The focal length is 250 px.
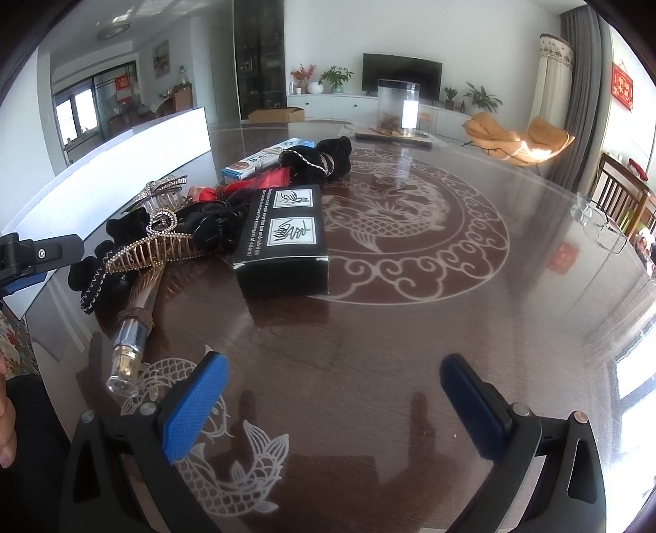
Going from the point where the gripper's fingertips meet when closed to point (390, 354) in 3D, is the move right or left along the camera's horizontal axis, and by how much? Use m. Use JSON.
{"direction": "right", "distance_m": 0.032}

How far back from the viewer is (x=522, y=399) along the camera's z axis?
109mm

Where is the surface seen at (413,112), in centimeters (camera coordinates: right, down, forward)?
(15.8, -33.2, 39.9)

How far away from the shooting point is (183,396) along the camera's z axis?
6.9 cm

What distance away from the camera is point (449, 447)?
0.098 m

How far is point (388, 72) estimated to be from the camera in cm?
203.0

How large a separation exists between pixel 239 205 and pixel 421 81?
2.936m

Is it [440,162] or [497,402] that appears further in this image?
[440,162]

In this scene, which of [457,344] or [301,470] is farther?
[457,344]

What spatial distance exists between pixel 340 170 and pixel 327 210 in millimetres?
72

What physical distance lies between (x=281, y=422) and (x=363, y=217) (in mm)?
190

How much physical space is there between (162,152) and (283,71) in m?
3.191

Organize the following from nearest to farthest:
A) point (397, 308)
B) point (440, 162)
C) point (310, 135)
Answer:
1. point (397, 308)
2. point (440, 162)
3. point (310, 135)

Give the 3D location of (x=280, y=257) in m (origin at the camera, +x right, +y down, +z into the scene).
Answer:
(-0.030, -0.014, 0.142)

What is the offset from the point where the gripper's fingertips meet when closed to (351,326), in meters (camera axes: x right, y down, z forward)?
(0.011, -0.009, 0.022)

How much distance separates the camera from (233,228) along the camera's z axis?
7.32 inches

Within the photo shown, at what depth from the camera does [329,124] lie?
55.1 cm

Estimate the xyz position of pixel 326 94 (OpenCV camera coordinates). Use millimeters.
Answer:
(-73, -2174, 2366)

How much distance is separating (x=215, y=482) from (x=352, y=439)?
7.4cm

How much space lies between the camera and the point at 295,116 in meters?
2.469

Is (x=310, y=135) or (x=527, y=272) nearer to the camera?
(x=527, y=272)

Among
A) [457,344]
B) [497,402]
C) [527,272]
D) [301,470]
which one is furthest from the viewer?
[527,272]

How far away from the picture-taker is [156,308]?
0.157 m

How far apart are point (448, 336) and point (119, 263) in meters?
0.249

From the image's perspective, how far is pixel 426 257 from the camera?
0.196 m

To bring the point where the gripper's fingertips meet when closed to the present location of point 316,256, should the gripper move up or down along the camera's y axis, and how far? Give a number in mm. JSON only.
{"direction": "up", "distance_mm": 51}

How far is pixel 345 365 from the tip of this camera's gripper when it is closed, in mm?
13
